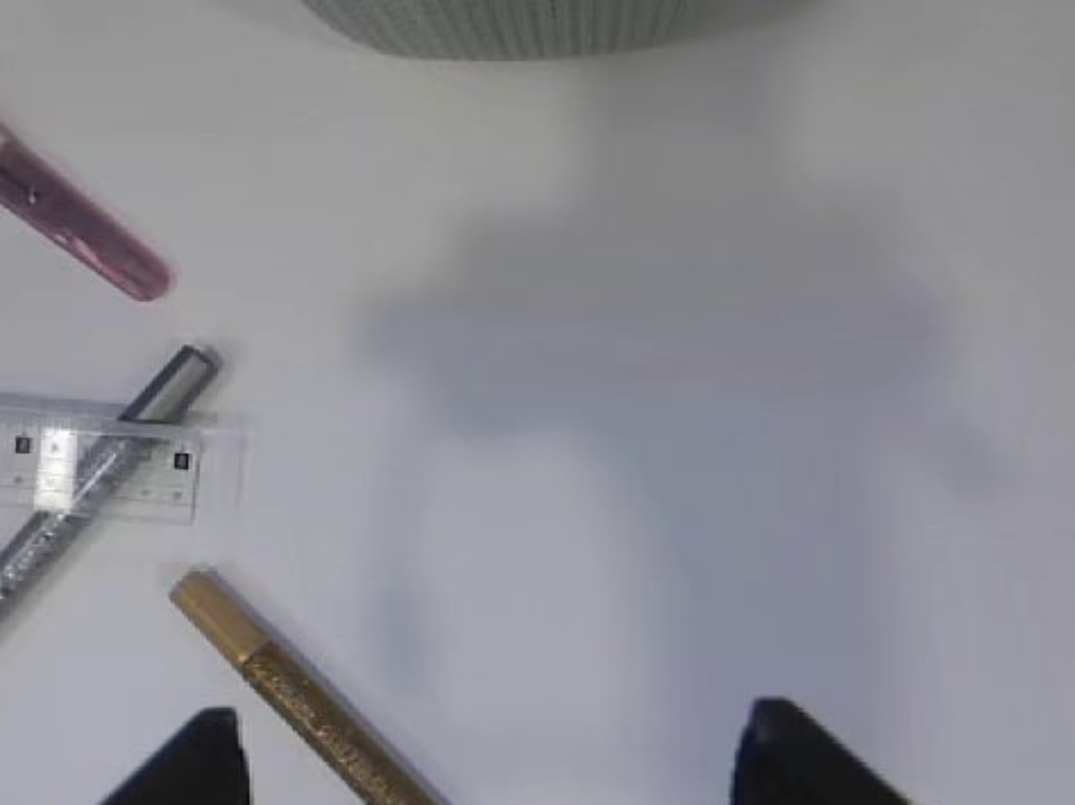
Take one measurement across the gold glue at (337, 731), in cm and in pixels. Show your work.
Real size ≈ 1.6 cm
Edge pixels: (318, 751), (357, 713)
Apparent size = sqrt((357 - 318)^2 + (751 - 713)^2) = 54 px
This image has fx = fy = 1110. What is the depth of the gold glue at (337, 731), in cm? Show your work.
Depth = focal length * real size / apparent size = 1110 * 1.6 / 54 = 32.9 cm
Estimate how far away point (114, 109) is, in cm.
35.9
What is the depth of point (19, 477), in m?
0.342
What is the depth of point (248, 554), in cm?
34.7
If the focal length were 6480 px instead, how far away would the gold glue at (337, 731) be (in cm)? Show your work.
Depth = focal length * real size / apparent size = 6480 * 1.6 / 54 = 192.0 cm
